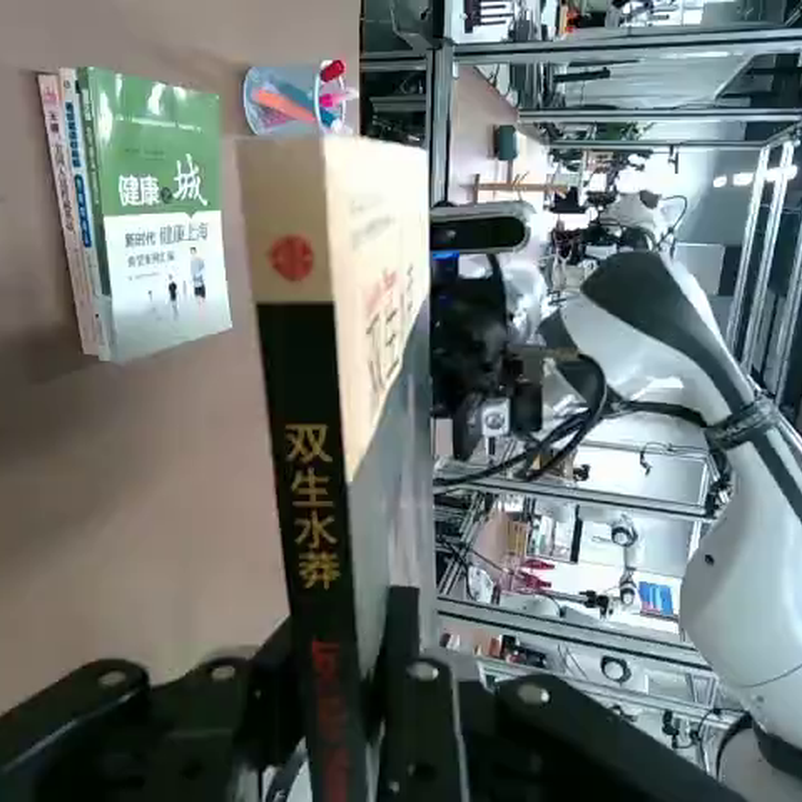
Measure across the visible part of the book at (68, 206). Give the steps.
Actual size ≈ 22.8 cm
Edge pixels: (48, 74), (91, 355)
Size in the image = √((91 - 48)² + (355 - 74)²) = 284 px
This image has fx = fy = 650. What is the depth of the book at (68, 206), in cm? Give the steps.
Distance = focal length · actual size / size in the image = 650 · 22.8 / 284 = 52.2 cm
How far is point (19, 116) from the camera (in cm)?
49.6
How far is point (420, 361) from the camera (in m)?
0.19
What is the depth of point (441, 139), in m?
1.72
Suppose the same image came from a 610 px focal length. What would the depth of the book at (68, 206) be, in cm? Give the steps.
Distance = focal length · actual size / size in the image = 610 · 22.8 / 284 = 49.0 cm
